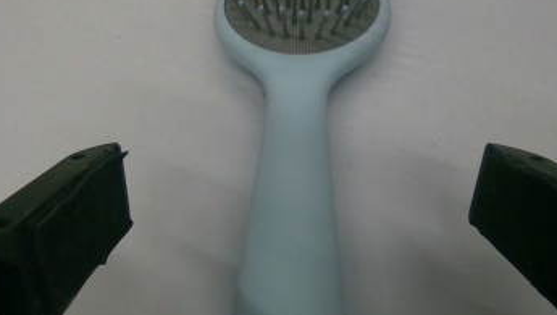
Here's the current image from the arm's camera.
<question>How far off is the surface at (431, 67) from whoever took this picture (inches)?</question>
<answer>about 5.7in</answer>
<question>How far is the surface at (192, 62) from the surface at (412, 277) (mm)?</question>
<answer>about 119mm</answer>
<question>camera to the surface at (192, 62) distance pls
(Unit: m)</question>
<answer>about 0.152m</answer>
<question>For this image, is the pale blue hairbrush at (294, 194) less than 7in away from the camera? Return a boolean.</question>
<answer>true</answer>
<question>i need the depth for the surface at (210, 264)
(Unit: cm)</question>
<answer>about 11.3cm</answer>
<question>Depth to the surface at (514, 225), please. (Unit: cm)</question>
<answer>about 7.8cm</answer>
